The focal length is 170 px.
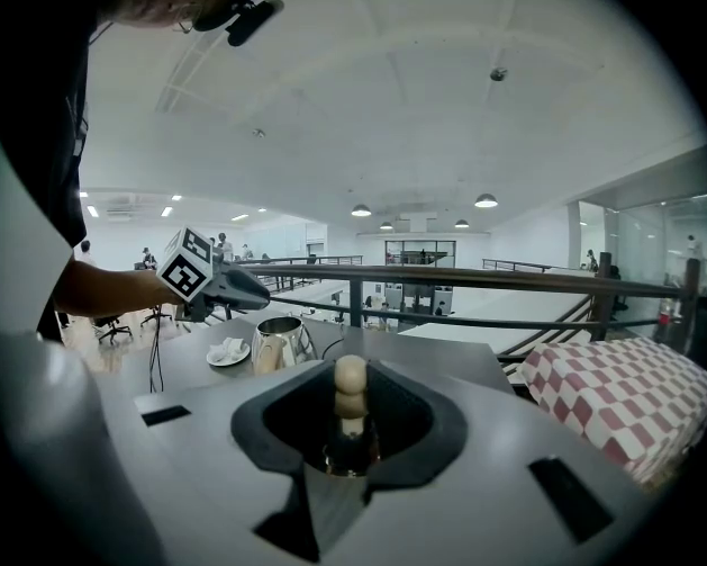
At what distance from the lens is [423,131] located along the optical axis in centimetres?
230.6

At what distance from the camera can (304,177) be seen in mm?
3571

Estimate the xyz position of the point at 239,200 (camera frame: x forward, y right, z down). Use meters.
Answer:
(3.125, -2.501, -1.805)

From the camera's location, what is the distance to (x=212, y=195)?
8.456 ft

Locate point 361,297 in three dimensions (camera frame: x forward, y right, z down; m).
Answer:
(0.865, 0.040, 0.075)

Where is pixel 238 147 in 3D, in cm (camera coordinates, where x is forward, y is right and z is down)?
(212.2, -197.0, -231.4)

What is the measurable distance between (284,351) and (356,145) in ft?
12.42

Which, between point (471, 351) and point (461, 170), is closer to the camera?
point (471, 351)

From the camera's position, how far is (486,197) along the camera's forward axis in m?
2.97

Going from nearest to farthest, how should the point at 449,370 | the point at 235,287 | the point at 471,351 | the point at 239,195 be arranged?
the point at 235,287 < the point at 449,370 < the point at 471,351 < the point at 239,195

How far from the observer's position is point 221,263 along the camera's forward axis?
26.8cm

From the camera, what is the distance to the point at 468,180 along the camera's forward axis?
325.3 cm

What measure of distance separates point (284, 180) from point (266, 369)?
13.931 feet

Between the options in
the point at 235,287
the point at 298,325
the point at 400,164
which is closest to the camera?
the point at 235,287

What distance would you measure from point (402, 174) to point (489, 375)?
15.239 ft

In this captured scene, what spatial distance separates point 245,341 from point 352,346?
424 millimetres

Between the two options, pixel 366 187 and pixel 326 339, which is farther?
pixel 366 187

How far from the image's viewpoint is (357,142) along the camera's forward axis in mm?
2716

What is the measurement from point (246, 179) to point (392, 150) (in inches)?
119.97

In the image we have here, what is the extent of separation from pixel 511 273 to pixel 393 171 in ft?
13.74

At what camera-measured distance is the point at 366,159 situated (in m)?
3.27

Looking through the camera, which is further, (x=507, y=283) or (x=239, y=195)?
(x=239, y=195)

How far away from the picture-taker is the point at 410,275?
2.348 ft
